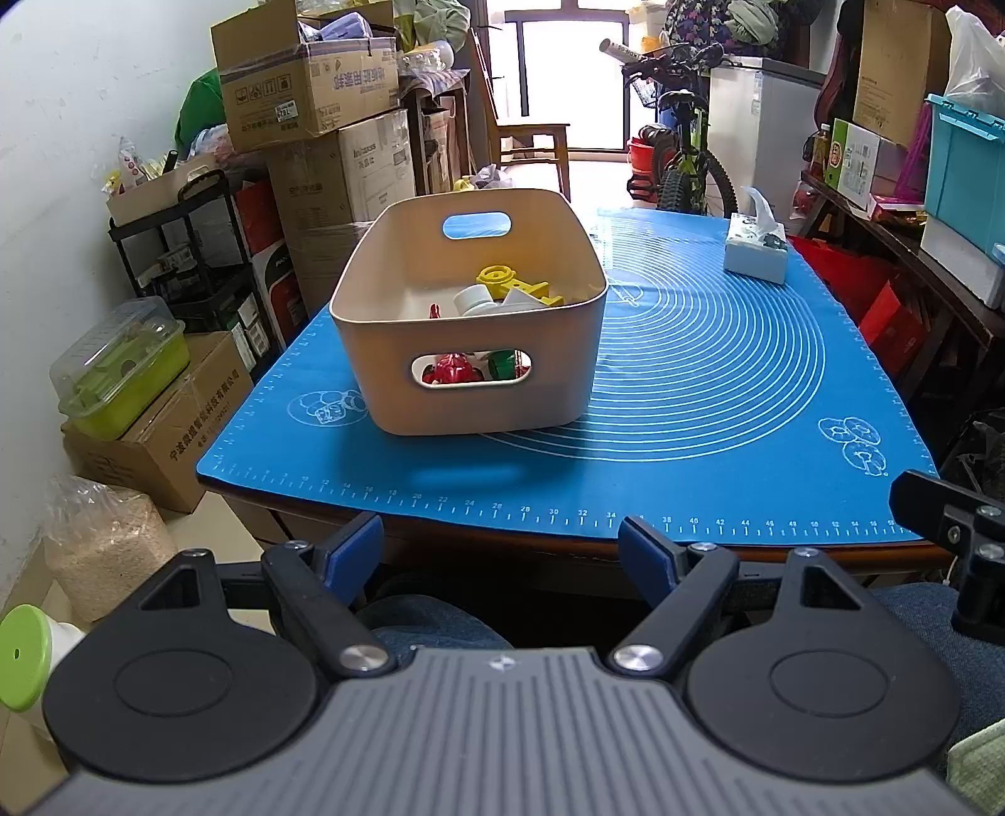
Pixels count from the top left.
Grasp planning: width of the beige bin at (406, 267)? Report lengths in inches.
7.0 inches

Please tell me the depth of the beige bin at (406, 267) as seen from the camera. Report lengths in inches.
21.2 inches

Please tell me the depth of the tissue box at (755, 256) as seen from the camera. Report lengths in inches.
21.3 inches

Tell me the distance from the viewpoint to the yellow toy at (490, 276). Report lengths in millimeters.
529 millimeters

